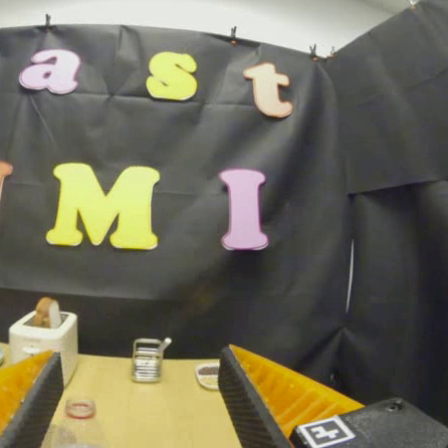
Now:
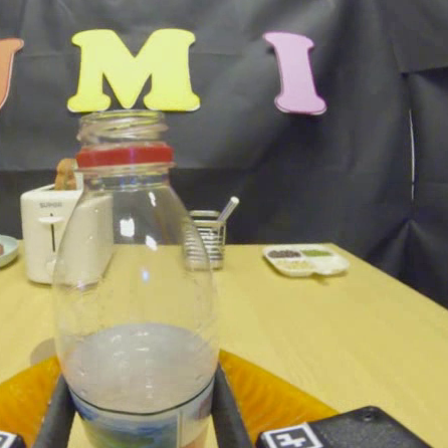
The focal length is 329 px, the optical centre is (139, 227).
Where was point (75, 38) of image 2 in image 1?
[56, 170]
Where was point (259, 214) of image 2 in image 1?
[196, 338]
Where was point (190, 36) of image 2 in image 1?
[155, 175]
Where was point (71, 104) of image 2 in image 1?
[50, 237]
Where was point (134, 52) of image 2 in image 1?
[105, 190]
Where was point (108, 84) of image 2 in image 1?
[81, 221]
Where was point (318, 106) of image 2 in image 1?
[261, 242]
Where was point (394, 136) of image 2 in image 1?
[332, 257]
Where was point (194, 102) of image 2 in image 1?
[152, 242]
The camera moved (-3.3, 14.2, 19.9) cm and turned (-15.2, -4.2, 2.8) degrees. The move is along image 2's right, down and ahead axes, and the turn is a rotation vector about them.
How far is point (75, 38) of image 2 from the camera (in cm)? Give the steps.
Match in image 1: (56, 170)
Lens distortion: too large to triangulate
Depth ≈ 77.4 cm
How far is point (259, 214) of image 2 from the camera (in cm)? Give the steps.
Match in image 1: (196, 338)
Lens distortion: too large to triangulate
Depth ≈ 81.9 cm
